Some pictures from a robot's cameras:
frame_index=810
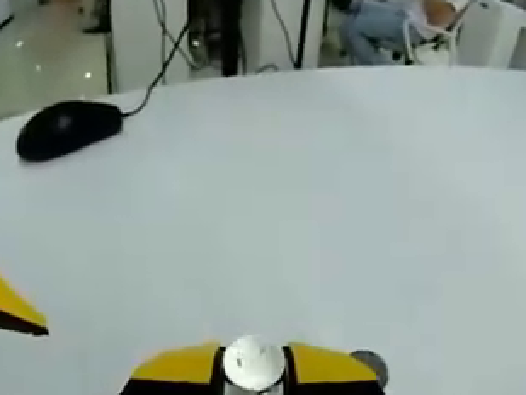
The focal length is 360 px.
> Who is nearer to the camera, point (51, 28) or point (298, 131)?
point (298, 131)
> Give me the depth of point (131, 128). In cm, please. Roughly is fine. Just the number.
34
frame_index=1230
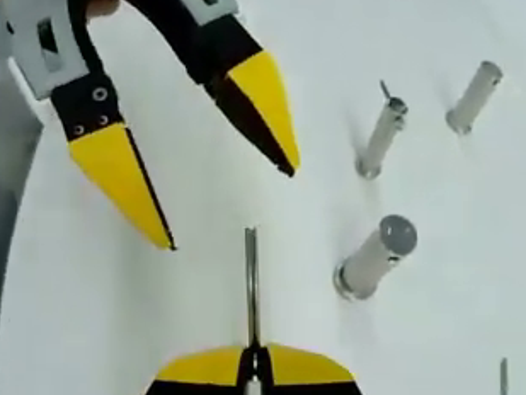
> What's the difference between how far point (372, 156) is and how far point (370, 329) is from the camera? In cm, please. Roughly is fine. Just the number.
3
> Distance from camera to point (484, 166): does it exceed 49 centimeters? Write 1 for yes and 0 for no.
0
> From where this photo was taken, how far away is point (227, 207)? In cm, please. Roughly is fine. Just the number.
22
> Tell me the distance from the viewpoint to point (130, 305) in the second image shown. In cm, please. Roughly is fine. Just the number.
19
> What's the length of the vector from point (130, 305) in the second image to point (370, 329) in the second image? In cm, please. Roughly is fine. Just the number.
14
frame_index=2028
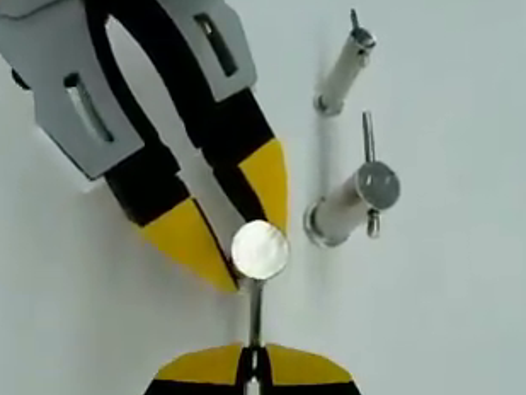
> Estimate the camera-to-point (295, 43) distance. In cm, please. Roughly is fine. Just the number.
23
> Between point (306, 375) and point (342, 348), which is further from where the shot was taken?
point (342, 348)
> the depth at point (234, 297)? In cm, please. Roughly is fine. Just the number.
18
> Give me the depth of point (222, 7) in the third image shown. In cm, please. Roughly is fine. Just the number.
12
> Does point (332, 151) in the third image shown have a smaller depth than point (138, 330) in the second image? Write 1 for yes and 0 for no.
0
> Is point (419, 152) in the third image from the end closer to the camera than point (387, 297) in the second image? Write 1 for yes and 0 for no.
0
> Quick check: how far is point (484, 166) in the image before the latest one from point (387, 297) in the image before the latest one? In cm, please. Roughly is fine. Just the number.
14
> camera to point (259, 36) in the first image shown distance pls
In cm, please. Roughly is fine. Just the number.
187
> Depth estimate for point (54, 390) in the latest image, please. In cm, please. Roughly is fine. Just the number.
15
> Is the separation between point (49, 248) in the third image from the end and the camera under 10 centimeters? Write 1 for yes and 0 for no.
0
